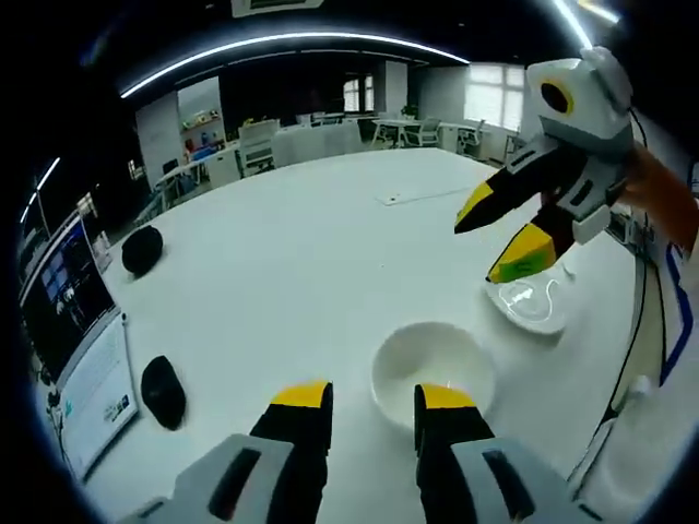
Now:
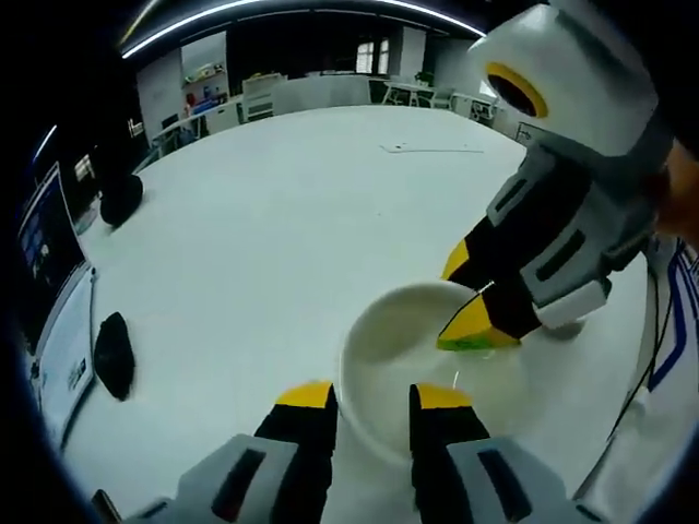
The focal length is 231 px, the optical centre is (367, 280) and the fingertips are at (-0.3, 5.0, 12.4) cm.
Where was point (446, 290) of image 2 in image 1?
[443, 326]
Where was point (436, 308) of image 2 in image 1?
[437, 340]
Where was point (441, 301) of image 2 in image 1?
[440, 335]
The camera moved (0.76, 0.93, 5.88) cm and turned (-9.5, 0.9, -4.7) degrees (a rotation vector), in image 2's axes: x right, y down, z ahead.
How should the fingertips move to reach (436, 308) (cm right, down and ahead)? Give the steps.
Match in image 1: (437, 340)
Lens distortion: too large to triangulate
Depth by eye ≈ 13.7 cm
Right of the camera = (x - centre x) × depth / focal length = (436 - 367) × 13.7 / 231 = 4.1 cm
Down from the camera = (y - centre y) × depth / focal length = (308 - 280) × 13.7 / 231 = 1.7 cm
From the fingertips = (right, down, depth) - fingertips = (4.1, 1.7, 13.7) - (-0.3, 5.0, 12.4) = (4.4, -3.3, 1.3) cm
Is that point where the fingertips would close? no
